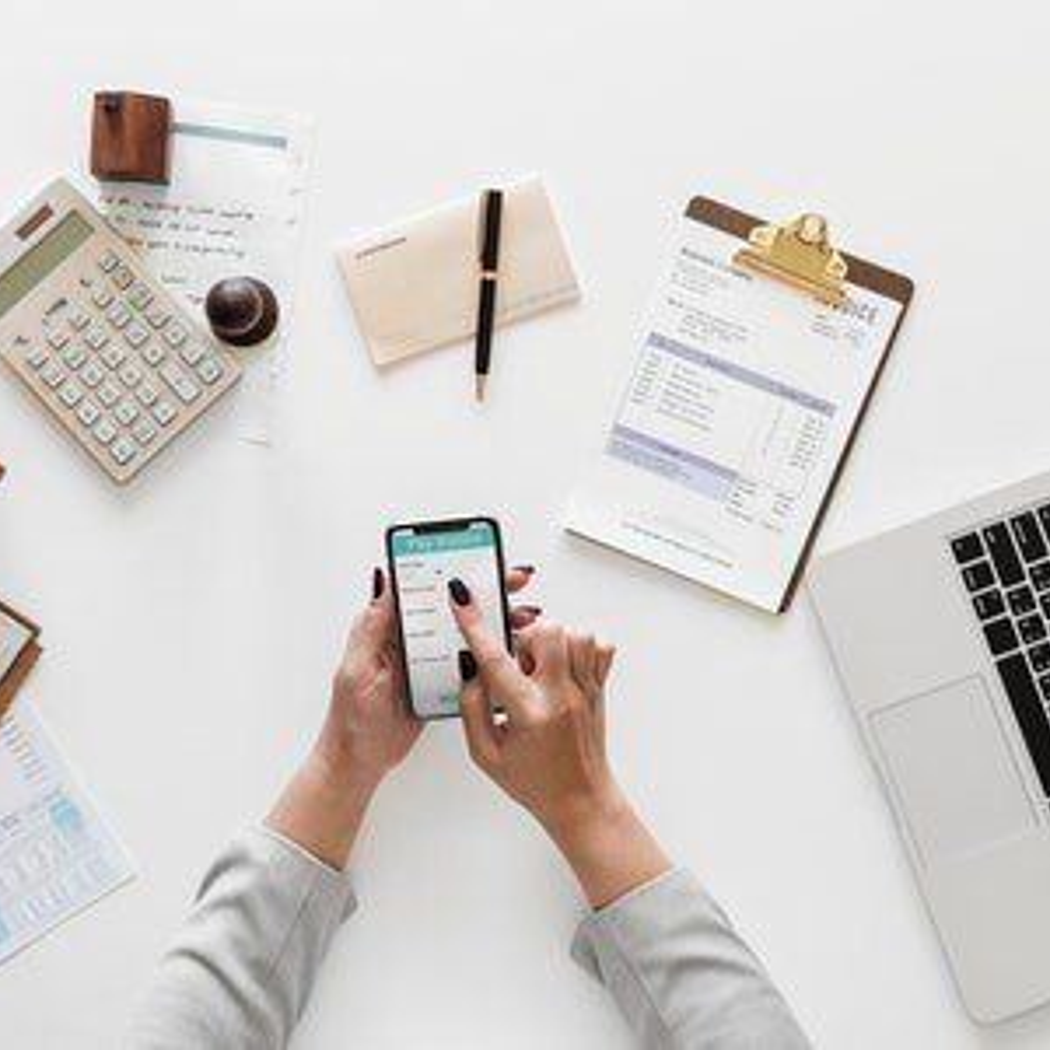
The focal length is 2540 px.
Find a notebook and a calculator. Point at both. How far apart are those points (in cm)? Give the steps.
Notebook: at (446, 271), depth ≈ 181.3 cm
Calculator: at (92, 330), depth ≈ 182.0 cm
Offset in the image plane ≈ 25.6 cm
Depth offset = 182.0 - 181.3 = 0.7 cm
Distance = sqrt(offset in the image plane^2 + depth offset^2) = sqrt(25.6^2 + 0.7^2) = 25.6 cm
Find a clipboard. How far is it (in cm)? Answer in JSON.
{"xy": [803, 278], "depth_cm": 180.9}
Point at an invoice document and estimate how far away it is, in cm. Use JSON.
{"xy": [733, 421], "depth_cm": 181.9}
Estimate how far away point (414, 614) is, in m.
1.767
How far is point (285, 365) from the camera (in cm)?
182.3
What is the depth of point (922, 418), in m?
1.815
